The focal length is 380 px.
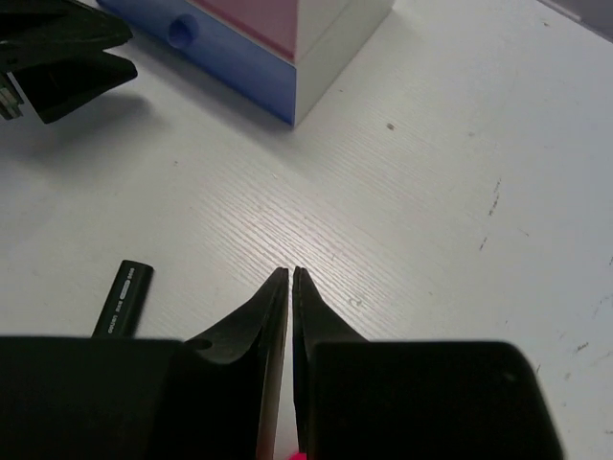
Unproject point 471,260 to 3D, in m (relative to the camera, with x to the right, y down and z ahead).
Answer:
(0.133, 0.020, 0.302)

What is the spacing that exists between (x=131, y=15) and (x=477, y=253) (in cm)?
36.5

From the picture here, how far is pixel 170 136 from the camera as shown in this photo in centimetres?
31.8

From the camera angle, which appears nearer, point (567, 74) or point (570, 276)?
point (570, 276)

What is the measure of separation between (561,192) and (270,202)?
0.825ft

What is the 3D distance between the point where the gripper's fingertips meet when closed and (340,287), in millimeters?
146

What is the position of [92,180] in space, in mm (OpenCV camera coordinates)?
(-175, -45, 304)

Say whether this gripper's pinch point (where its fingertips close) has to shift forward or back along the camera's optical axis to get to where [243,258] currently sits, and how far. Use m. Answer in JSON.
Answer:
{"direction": "forward", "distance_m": 0.144}

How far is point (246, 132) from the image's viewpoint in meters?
0.322

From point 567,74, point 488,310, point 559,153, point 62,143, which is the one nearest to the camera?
point 488,310

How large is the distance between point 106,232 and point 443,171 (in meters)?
0.282

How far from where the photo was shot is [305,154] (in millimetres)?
319

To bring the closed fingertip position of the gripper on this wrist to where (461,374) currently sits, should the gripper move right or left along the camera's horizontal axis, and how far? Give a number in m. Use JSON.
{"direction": "right", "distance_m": 0.020}

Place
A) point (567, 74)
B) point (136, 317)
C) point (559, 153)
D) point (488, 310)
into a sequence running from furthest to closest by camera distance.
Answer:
point (567, 74)
point (559, 153)
point (488, 310)
point (136, 317)

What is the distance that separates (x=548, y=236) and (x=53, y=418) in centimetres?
35.8

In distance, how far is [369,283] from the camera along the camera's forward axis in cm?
29.3

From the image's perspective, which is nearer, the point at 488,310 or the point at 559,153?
the point at 488,310

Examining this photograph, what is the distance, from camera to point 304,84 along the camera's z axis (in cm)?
28.1

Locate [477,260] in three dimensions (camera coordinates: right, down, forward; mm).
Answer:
(138, 20, 302)

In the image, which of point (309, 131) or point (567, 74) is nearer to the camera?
point (309, 131)

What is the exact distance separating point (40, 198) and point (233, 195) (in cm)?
15.4

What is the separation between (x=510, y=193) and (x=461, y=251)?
0.072m

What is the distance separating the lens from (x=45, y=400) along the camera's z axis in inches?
1.21

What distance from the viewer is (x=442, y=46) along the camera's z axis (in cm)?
35.9

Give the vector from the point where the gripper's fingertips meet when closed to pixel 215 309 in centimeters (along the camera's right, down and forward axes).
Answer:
(-6.3, 3.8, 13.2)

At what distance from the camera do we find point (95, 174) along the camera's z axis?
306 mm

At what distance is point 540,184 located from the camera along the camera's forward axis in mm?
323
